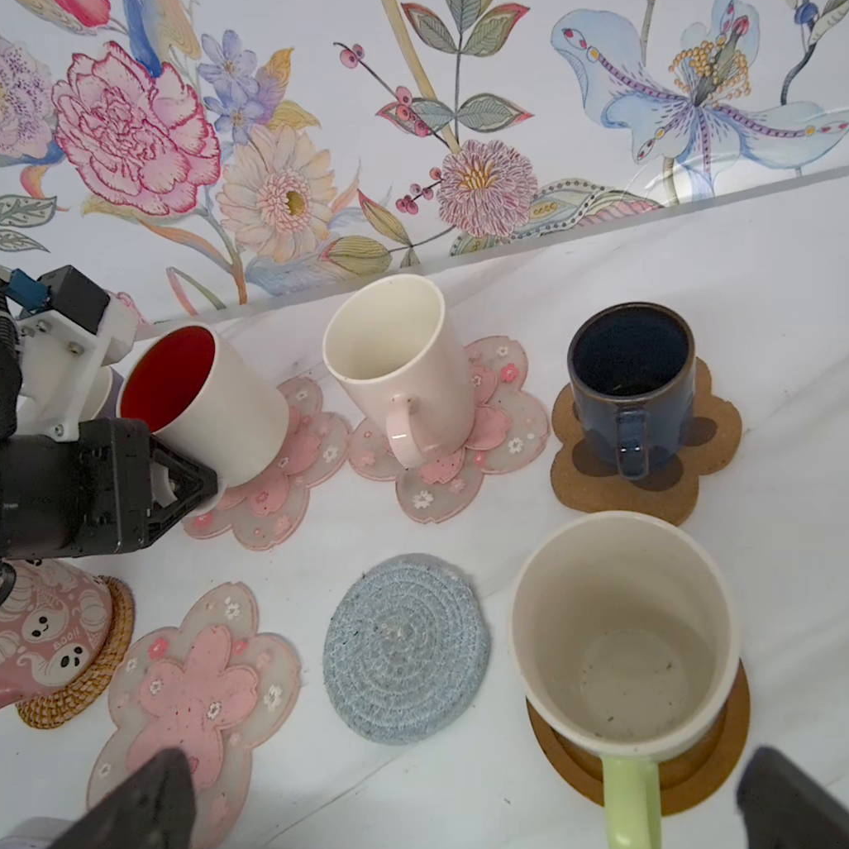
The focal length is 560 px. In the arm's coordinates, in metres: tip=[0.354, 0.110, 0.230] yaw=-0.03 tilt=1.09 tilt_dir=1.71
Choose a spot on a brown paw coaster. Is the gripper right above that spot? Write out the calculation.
Brown paw coaster: pixel (667, 498)
Where the gripper would land: (600, 831)
Offset right in the image ≈ 0.063 m
Offset up in the image ≈ 0.155 m
Image right, in the arm's axes = (cos(yaw), sin(yaw)) = (cos(-0.03), sin(-0.03)) = (1.000, -0.030)
Image up, in the arm's axes = (-sin(yaw), cos(yaw)) = (0.030, 1.000)
Move = offset right × image right + offset up × image up = 0.063 × (1.000, -0.030) + 0.155 × (0.030, 1.000) = (0.068, 0.153) m
Target = tip + move = (0.354, 0.110) + (0.068, 0.153) = (0.422, 0.263) m
Length of the move = √(0.068² + 0.153²) = 0.167 m
Lined up (within 0.02 m)? 0.167 ≥ 0.02, so no
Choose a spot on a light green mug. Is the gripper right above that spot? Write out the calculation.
Light green mug: pixel (623, 637)
Where the gripper would land: (600, 831)
Offset right in the image ≈ 0.026 m
Offset up in the image ≈ 0.079 m
Image right, in the arm's axes = (cos(yaw), sin(yaw)) = (cos(-0.03), sin(-0.03)) = (1.000, -0.030)
Image up, in the arm's axes = (-sin(yaw), cos(yaw)) = (0.030, 1.000)
Move = offset right × image right + offset up × image up = 0.026 × (1.000, -0.030) + 0.079 × (0.030, 1.000) = (0.028, 0.078) m
Target = tip + move = (0.354, 0.110) + (0.028, 0.078) = (0.382, 0.188) m
Length of the move = √(0.028² + 0.078²) = 0.083 m
Lined up (within 0.02 m)? 0.083 ≥ 0.02, so no
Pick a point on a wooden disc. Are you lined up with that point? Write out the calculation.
Wooden disc: pixel (711, 785)
Where the gripper would land: (600, 831)
Offset right in the image ≈ 0.054 m
Offset up in the image ≈ 0.015 m
Image right, in the arm's axes = (cos(yaw), sin(yaw)) = (cos(-0.03), sin(-0.03)) = (1.000, -0.030)
Image up, in the arm's axes = (-sin(yaw), cos(yaw)) = (0.030, 1.000)
Move = offset right × image right + offset up × image up = 0.054 × (1.000, -0.030) + 0.015 × (0.030, 1.000) = (0.054, 0.013) m
Target = tip + move = (0.354, 0.110) + (0.054, 0.013) = (0.408, 0.123) m
Length of the move = √(0.054² + 0.013²) = 0.056 m
Lined up (within 0.02 m)? 0.056 ≥ 0.02, so no
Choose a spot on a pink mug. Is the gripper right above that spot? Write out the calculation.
Pink mug: pixel (31, 634)
Where the gripper would land: (600, 831)
Offset right in the image ≈ -0.345 m
Offset up in the image ≈ 0.109 m
Image right, in the arm's axes = (cos(yaw), sin(yaw)) = (cos(-0.03), sin(-0.03)) = (1.000, -0.030)
Image up, in the arm's axes = (-sin(yaw), cos(yaw)) = (0.030, 1.000)
Move = offset right × image right + offset up × image up = -0.345 × (1.000, -0.030) + 0.109 × (0.030, 1.000) = (-0.342, 0.119) m
Target = tip + move = (0.354, 0.110) + (-0.342, 0.119) = (0.012, 0.229) m
Length of the move = √((-0.342)² + 0.119²) = 0.362 m
Lined up (within 0.02 m)? 0.362 ≥ 0.02, so no
